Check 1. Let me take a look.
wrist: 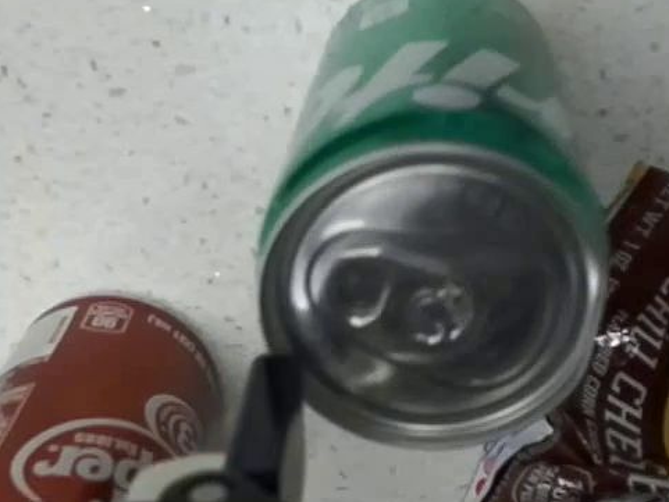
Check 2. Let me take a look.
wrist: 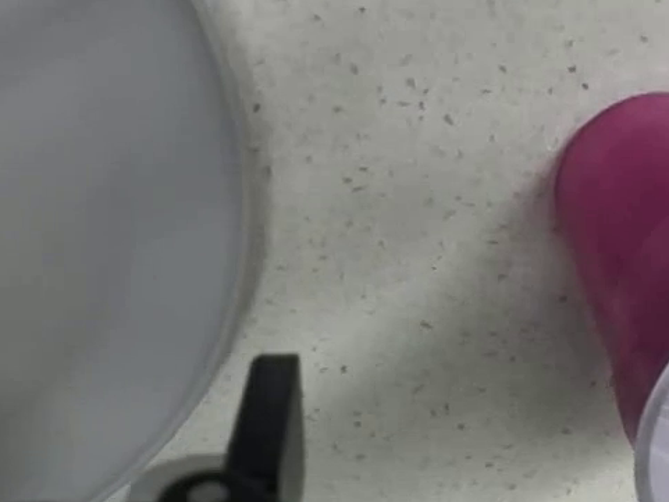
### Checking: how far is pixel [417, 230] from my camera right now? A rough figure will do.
12 inches.

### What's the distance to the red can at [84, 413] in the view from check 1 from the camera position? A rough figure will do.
9 inches.

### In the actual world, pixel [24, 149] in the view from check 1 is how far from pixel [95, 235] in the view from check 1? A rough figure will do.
1 inch.

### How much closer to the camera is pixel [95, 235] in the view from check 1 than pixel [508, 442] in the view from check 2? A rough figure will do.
3 inches.

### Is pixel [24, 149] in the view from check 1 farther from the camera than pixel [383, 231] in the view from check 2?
Nope.

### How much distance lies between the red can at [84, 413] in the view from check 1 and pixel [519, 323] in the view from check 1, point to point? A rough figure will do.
5 inches.

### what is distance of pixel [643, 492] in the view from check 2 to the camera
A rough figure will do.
8 inches.

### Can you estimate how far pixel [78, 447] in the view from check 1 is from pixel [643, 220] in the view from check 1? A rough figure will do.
6 inches.

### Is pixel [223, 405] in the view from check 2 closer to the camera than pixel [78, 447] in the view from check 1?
Nope.

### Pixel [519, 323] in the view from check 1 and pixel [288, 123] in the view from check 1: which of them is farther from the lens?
Pixel [288, 123] in the view from check 1.

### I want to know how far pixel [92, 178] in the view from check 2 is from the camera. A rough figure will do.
11 inches.

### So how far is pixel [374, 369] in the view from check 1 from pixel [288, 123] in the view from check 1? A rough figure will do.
4 inches.

